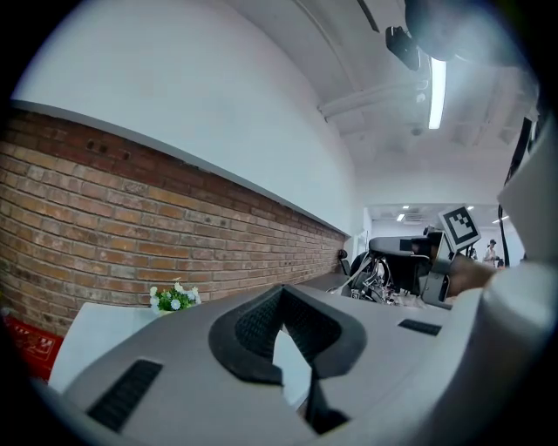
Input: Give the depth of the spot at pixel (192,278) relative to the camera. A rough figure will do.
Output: Approx. 54 centimetres.
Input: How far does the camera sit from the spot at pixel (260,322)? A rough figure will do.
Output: Approx. 8 centimetres.
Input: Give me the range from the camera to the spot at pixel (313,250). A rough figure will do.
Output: Approx. 141 centimetres.
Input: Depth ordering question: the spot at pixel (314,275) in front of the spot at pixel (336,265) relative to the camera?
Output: Yes.
